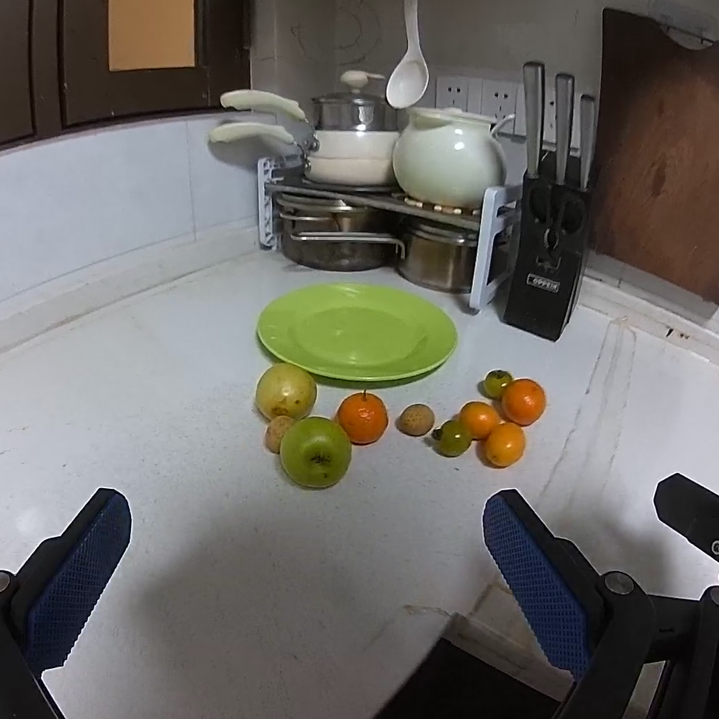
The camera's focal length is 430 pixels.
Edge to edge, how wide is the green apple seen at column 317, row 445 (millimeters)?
48 mm
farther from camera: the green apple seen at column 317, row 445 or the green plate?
The green plate
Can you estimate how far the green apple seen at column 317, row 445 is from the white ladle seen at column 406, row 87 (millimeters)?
551 mm
